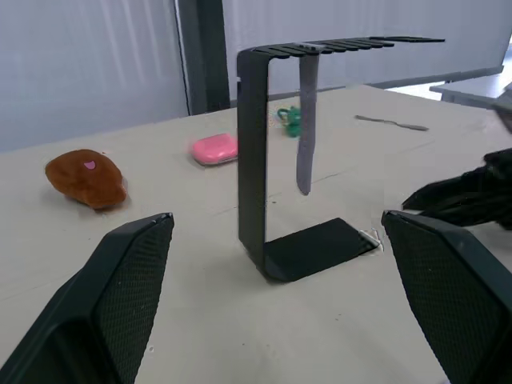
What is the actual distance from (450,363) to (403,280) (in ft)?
0.082

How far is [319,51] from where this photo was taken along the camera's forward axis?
7.40 inches

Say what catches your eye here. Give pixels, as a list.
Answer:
- stand (253, 152)

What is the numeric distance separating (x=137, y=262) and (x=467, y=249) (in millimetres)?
75

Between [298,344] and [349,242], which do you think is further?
[349,242]

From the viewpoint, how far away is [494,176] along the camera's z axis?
25.4 cm

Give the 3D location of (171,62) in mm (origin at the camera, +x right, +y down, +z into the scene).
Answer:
(-226, -363, 876)

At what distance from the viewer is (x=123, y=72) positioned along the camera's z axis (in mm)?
825

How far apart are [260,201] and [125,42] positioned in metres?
0.776

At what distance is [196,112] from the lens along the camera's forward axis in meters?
0.930

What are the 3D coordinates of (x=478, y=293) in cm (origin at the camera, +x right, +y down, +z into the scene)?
(4.5, 2.0, 6.1)

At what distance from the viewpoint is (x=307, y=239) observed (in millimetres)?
303

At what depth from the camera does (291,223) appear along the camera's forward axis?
0.332m

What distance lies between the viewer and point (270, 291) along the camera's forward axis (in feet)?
0.816

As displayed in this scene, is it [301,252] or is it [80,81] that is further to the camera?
[80,81]

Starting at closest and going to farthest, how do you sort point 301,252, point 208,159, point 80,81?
point 301,252 → point 208,159 → point 80,81

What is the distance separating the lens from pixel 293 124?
55.6 centimetres
